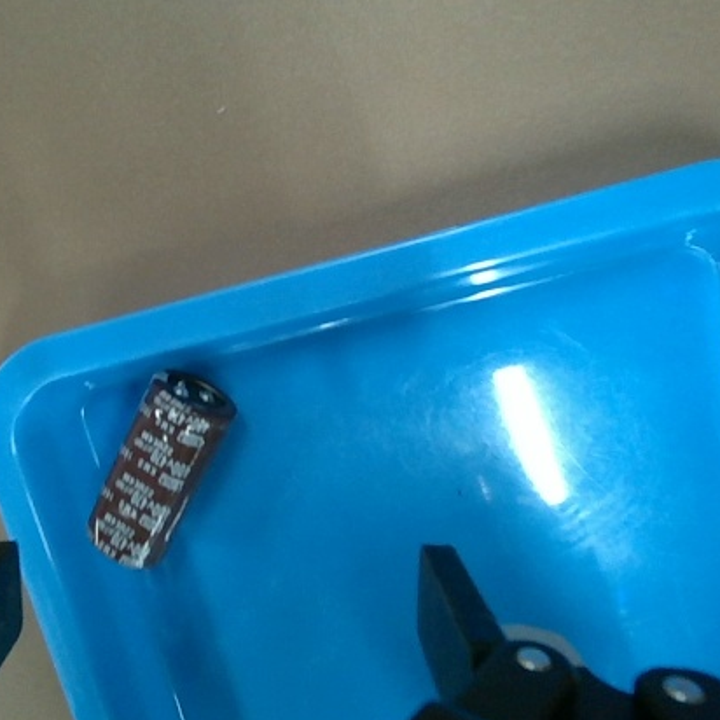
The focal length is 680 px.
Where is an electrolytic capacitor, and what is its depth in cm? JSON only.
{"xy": [161, 465], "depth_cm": 21.4}
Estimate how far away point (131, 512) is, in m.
0.219
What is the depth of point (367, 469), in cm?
23.3
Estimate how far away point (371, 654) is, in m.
0.245
